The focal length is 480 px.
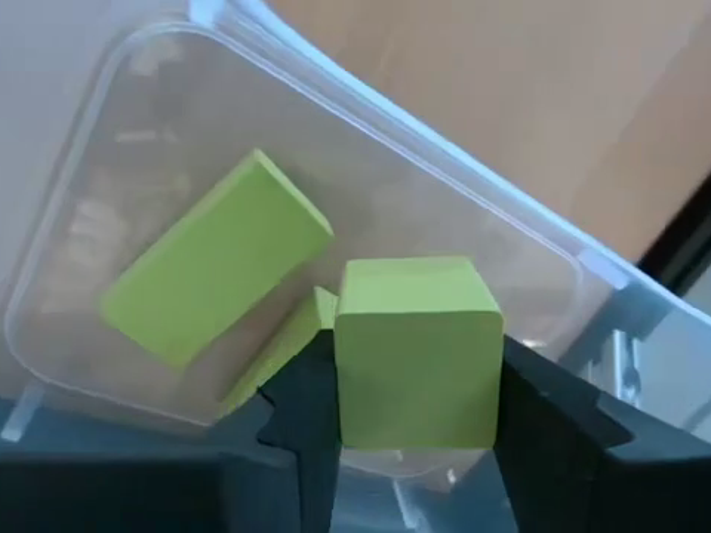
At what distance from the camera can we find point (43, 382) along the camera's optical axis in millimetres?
157

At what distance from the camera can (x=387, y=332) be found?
0.084 m

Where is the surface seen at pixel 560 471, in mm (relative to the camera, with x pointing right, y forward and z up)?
(29, 66, -29)

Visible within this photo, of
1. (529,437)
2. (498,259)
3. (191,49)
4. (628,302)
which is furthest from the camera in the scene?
(628,302)

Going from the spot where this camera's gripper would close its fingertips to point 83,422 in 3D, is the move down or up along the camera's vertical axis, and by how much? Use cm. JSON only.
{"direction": "down", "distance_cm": 3.3}

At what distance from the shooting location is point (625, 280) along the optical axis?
19.3 cm

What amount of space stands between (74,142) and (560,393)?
13.0cm

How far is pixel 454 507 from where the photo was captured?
203 millimetres

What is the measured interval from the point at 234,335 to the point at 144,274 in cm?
4.3

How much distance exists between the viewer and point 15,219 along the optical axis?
5.21 inches

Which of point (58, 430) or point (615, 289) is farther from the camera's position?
point (615, 289)

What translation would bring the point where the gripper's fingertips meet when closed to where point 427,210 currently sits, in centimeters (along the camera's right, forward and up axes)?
(1.3, 5.2, 3.9)

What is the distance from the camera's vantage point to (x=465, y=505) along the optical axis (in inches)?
7.93

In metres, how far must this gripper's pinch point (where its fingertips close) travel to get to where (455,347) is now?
0.027

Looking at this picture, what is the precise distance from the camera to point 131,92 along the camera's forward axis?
0.125 metres

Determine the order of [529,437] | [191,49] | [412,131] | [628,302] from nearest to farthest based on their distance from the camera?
[529,437], [191,49], [412,131], [628,302]

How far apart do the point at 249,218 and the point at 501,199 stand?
3.43 inches

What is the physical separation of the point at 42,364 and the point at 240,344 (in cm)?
6.2

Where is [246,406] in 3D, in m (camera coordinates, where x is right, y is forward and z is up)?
(-0.016, 0.071, -0.021)

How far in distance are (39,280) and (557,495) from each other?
0.478ft

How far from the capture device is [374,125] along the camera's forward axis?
0.473 ft

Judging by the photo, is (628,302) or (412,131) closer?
(412,131)

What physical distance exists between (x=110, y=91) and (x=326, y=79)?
0.057 meters

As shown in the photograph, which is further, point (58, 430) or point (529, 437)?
point (58, 430)

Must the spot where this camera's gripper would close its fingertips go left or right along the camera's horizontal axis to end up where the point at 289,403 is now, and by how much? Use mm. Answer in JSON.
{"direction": "left", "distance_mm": 21}

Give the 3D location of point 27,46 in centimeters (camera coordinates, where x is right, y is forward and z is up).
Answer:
(-7.9, 11.6, 5.3)

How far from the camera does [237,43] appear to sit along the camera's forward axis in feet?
0.413
